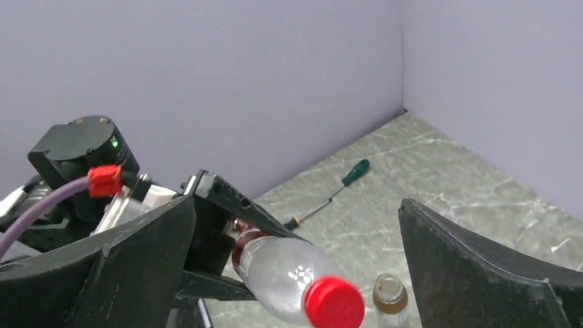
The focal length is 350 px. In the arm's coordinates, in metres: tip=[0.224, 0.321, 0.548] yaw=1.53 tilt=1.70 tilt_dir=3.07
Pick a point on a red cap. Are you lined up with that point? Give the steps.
Red cap: at (334, 301)
Going straight down, the gripper lands at: (329, 288)
Error right in the image ≈ 0.001 m
Error up in the image ≈ -0.005 m
Image right, in the arm's axes = (cos(yaw), sin(yaw)) = (cos(1.53), sin(1.53)) = (0.041, 0.999)
Image up, in the arm's axes = (-sin(yaw), cos(yaw)) = (-0.999, 0.041)
Move = error right × image right + error up × image up = 0.001 × (0.041, 0.999) + (-0.005) × (-0.999, 0.041) = (0.005, 0.001) m
Target = tip + move = (0.224, 0.321) + (0.005, 0.001) = (0.229, 0.322) m
Distance to move = √(0.005² + 0.001²) = 0.005 m
Lined up (within 0.02 m)? 0.005 < 0.02, so yes
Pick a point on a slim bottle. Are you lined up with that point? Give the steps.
Slim bottle: at (289, 273)
Going straight down, the gripper lands at: (329, 288)
Error right in the image ≈ -0.034 m
Error up in the image ≈ 0.032 m
Image right, in the arm's axes = (cos(yaw), sin(yaw)) = (cos(1.53), sin(1.53)) = (0.041, 0.999)
Image up, in the arm's axes = (-sin(yaw), cos(yaw)) = (-0.999, 0.041)
Move = error right × image right + error up × image up = -0.034 × (0.041, 0.999) + 0.032 × (-0.999, 0.041) = (-0.033, -0.033) m
Target = tip + move = (0.224, 0.321) + (-0.033, -0.033) = (0.191, 0.288) m
Distance to move = √((-0.033)² + (-0.033)²) = 0.047 m
Lined up (within 0.02 m)? 0.047 ≥ 0.02, so no
